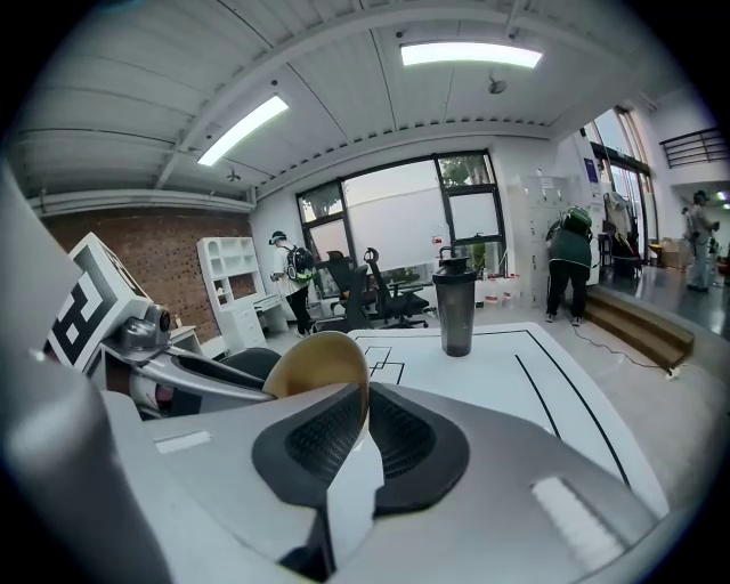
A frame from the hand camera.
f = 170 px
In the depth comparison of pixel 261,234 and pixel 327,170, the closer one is pixel 327,170.
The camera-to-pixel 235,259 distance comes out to 2.57 meters.
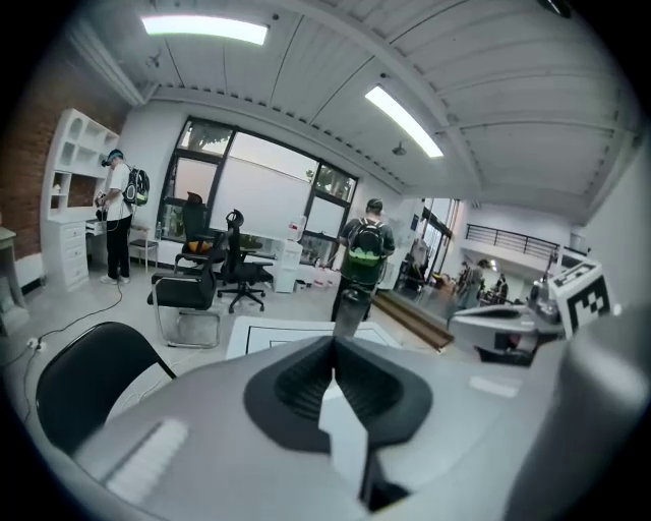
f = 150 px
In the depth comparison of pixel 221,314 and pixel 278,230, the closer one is pixel 221,314.
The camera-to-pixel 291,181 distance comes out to 2.66 meters.
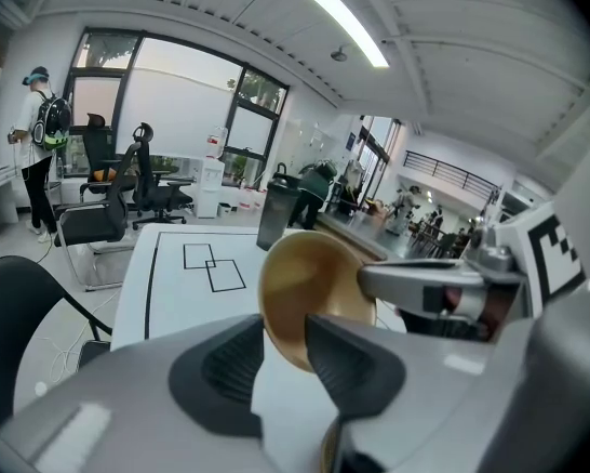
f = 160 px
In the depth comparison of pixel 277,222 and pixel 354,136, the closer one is pixel 277,222.
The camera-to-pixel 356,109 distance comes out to 2.84 meters.
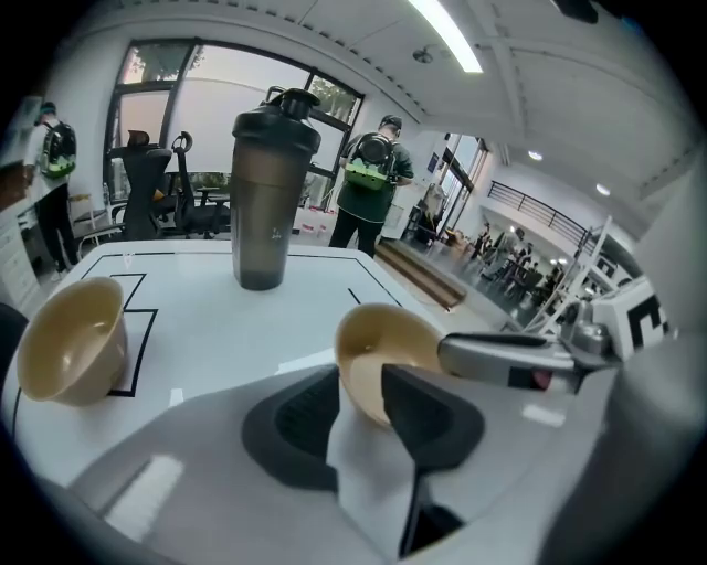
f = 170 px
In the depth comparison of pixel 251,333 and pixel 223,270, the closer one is pixel 251,333.
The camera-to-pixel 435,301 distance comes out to 2.13 meters.
